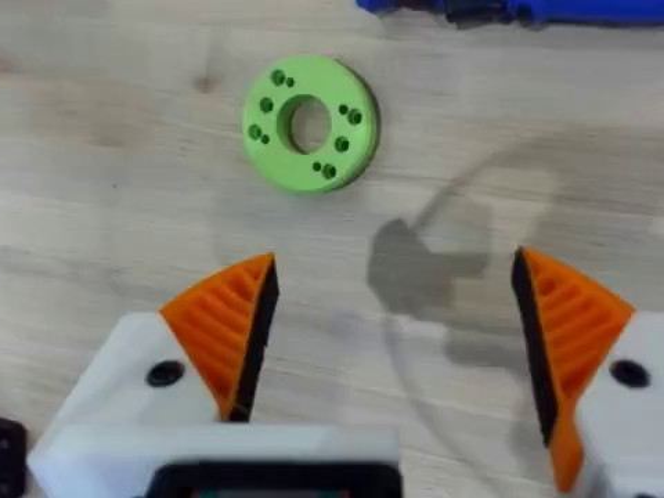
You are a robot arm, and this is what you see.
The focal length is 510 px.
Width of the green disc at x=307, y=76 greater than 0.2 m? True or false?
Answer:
False
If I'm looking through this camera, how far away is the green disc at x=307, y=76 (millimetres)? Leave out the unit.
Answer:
321
